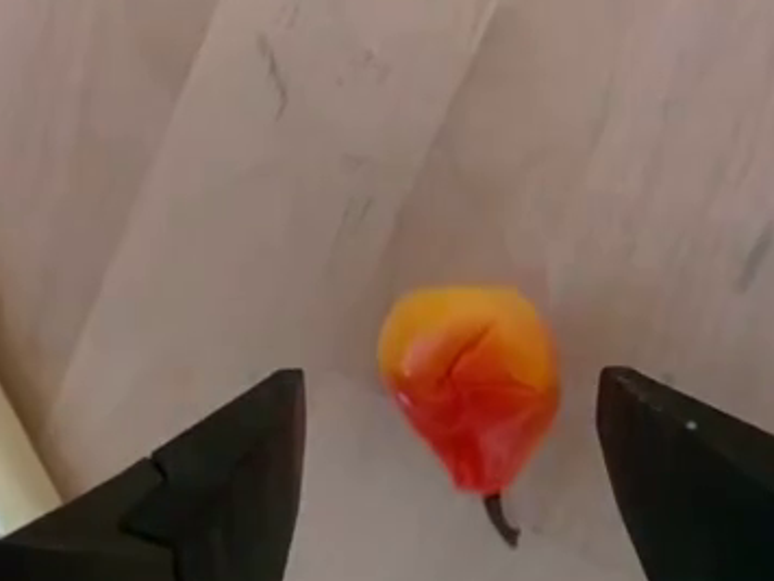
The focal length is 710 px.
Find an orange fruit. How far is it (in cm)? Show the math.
Pixel: (470, 379)
Edge pixels: (427, 441), (555, 348)
Size in pixels = √((555 − 427)² + (441 − 348)²) = 158 px
True size ≈ 2.5 cm
Depth = focal length × true size / size in pixels = 710 × 2.5 / 158 = 11.2 cm
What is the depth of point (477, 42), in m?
0.128
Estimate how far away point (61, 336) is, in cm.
14.1
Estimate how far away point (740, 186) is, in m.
0.125
